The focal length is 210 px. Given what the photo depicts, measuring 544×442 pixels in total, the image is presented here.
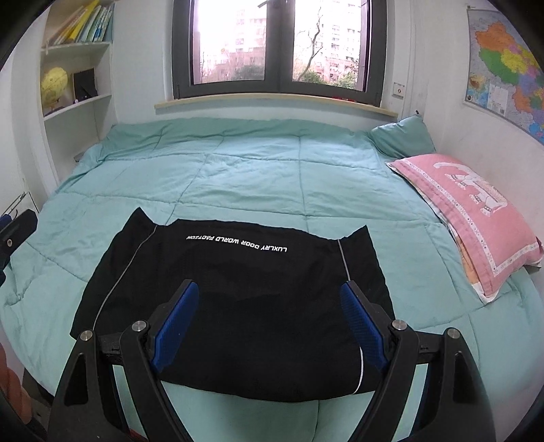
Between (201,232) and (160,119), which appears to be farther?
(160,119)

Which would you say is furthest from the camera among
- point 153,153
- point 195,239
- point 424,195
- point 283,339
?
point 153,153

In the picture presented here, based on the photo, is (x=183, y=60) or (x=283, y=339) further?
(x=183, y=60)

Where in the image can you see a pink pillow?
[476, 211]

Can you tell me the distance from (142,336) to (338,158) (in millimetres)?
928

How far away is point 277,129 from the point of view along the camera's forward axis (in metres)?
1.00

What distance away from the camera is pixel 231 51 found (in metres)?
0.92

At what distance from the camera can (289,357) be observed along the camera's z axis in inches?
10.58

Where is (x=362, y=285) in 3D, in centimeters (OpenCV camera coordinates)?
(17.4, 11.4, 36.3)

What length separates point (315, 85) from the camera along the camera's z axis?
1.02 m

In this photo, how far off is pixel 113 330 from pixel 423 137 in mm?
1322

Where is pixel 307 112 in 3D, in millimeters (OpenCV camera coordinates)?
(196, -610, 1015)

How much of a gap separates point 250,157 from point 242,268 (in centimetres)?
56.8

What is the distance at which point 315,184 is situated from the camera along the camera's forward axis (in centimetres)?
68.9

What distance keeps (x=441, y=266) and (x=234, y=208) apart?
1.930ft

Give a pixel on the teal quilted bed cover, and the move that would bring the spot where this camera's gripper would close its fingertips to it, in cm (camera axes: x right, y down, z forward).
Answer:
(258, 170), offset (-4.5, -23.7, 62.3)

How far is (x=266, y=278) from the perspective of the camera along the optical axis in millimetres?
389

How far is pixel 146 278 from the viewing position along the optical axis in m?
0.36

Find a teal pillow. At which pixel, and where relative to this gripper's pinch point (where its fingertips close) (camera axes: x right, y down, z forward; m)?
[401, 136], offset (0.642, -0.476, 0.700)

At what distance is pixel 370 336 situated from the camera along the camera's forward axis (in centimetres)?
7.5
